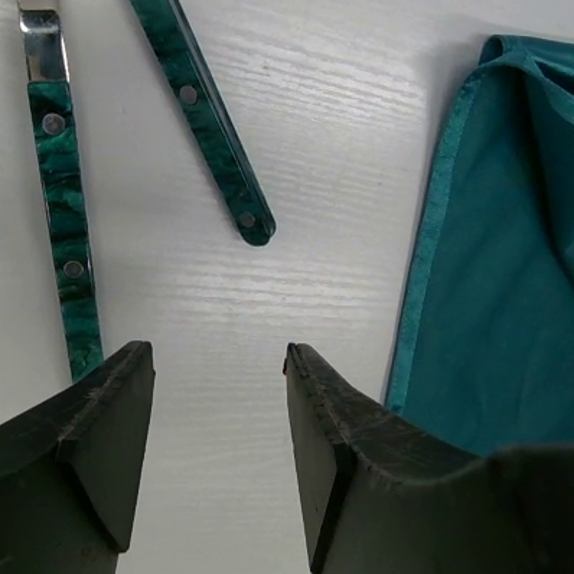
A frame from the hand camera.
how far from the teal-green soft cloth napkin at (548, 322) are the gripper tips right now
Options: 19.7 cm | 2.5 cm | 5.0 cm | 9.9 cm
19.7 cm
